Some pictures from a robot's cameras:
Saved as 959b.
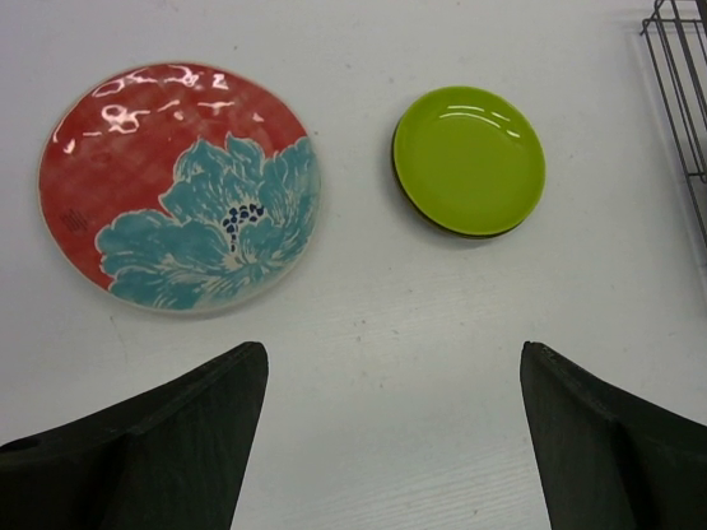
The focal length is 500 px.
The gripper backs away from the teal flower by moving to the right.
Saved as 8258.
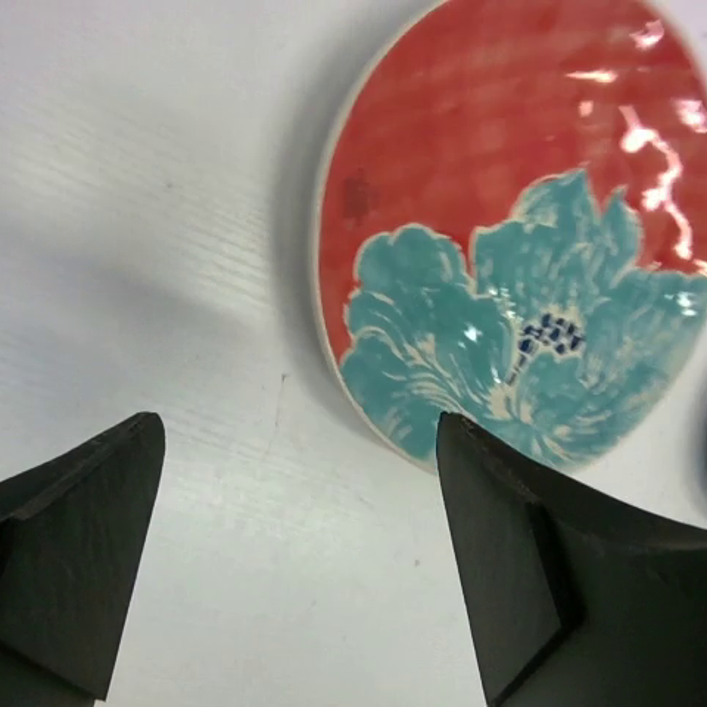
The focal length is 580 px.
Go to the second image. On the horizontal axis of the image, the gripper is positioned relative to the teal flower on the left.
